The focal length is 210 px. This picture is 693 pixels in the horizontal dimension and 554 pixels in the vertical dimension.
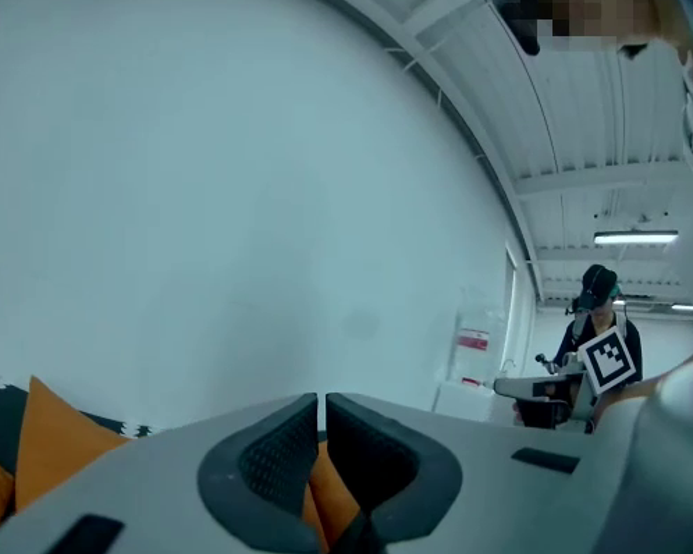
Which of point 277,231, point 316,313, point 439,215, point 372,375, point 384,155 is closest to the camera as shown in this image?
point 277,231

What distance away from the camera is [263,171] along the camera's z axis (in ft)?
1.74

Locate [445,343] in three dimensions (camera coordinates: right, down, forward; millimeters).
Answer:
(556, 355, 1092)

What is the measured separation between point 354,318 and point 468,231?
1096mm

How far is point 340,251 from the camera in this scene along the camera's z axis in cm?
68.7

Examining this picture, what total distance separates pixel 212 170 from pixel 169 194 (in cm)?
12.5

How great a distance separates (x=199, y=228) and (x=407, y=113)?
116.0 centimetres

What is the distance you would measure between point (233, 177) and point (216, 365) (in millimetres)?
491

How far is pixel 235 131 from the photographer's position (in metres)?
0.47

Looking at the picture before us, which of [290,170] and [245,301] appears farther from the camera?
[290,170]

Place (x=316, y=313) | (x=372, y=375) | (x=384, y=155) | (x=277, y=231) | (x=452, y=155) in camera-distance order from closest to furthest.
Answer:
(x=277, y=231)
(x=316, y=313)
(x=372, y=375)
(x=384, y=155)
(x=452, y=155)

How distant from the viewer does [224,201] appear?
18.29 inches

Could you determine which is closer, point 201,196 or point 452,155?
point 201,196

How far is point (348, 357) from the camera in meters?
0.69

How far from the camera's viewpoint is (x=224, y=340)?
45.3 cm

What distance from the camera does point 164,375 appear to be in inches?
13.78

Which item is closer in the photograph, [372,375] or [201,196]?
[201,196]

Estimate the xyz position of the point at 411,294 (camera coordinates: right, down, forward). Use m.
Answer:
(0.285, 0.074, 0.913)

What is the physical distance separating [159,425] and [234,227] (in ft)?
1.79

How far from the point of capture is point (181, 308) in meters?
0.39

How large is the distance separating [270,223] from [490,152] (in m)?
1.87

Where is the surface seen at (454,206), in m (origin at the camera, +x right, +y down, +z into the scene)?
(0.661, -0.430, 1.216)

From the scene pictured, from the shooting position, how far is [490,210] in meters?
1.68
